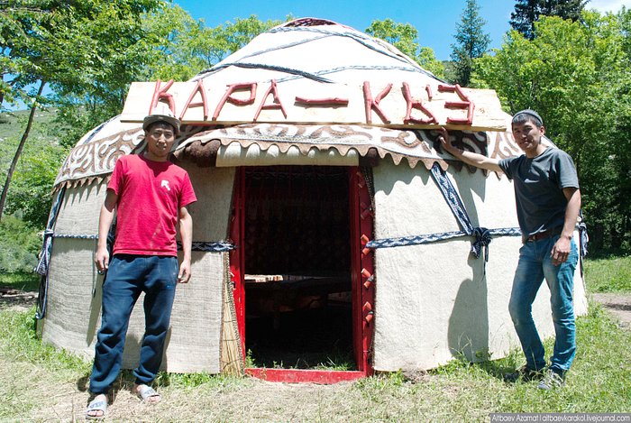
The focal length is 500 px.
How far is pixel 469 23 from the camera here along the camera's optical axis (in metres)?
24.5

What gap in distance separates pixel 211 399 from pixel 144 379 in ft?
1.31

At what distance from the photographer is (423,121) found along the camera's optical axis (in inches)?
132

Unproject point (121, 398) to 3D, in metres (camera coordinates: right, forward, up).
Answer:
(-1.13, 2.89, -1.08)

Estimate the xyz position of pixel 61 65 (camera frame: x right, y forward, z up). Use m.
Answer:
(-3.36, 6.61, 1.93)

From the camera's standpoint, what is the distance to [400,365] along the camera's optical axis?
3.21 m

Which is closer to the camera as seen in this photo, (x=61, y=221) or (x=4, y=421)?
(x=4, y=421)

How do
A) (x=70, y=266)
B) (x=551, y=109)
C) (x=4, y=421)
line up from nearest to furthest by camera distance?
(x=4, y=421), (x=70, y=266), (x=551, y=109)

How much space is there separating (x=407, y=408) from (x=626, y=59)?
16998 millimetres

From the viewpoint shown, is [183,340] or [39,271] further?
[39,271]

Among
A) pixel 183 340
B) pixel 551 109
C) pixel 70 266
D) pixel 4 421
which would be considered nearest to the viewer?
pixel 4 421

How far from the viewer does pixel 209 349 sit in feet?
10.7

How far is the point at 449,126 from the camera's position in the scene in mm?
3443

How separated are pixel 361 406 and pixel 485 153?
2.02 m

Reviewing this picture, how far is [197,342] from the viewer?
10.7ft

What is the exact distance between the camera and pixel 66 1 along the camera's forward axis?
768 cm

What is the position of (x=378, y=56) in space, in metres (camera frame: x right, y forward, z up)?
(0.57, 4.52, 1.40)

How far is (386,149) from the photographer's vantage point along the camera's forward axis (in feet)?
10.5

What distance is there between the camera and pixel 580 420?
2.44 meters

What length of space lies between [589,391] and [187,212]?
2528 mm

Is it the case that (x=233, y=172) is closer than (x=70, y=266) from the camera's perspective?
Yes

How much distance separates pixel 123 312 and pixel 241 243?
3.17 feet

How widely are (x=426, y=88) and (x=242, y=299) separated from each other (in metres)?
1.98
